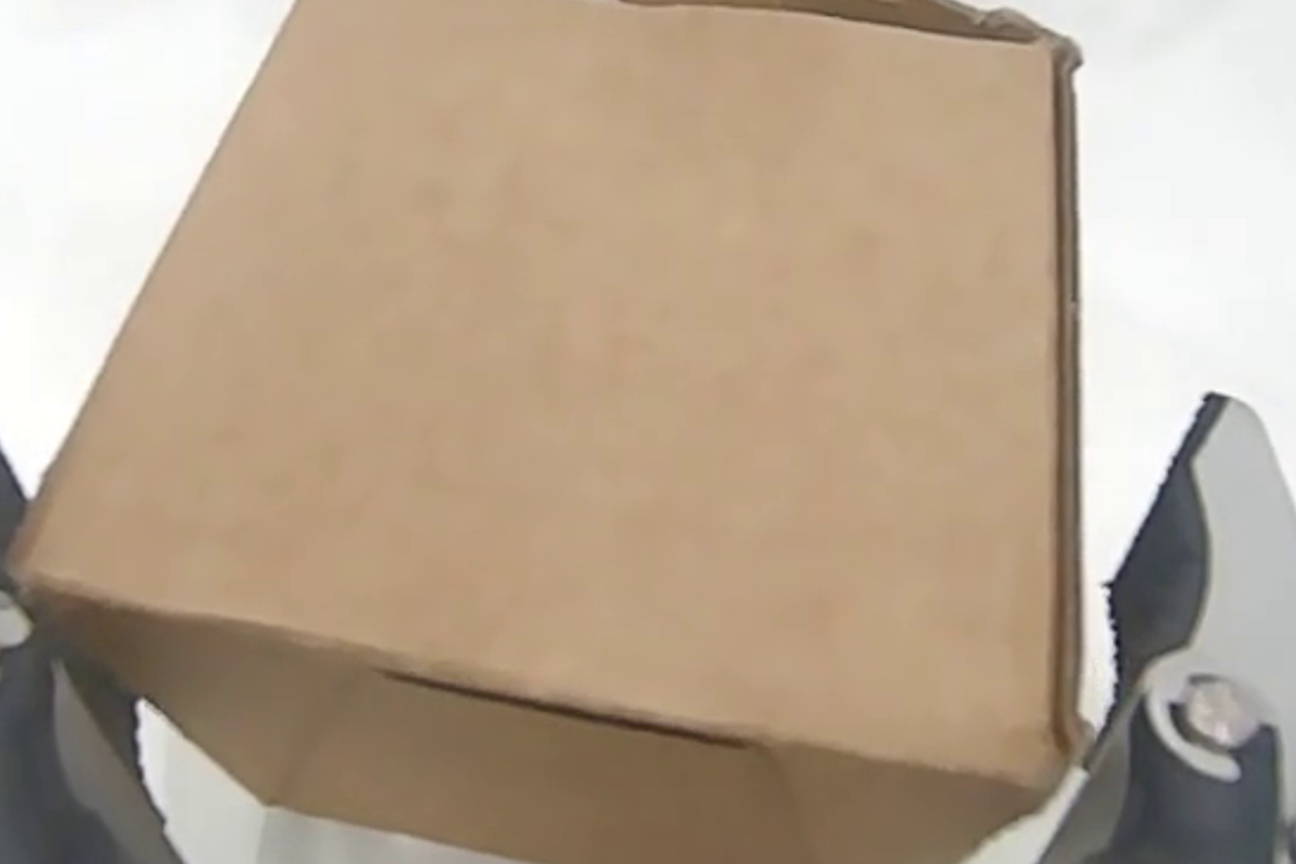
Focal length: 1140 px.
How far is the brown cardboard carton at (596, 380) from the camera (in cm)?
9.6
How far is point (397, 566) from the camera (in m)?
0.085
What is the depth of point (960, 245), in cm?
10.4
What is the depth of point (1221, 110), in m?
0.224
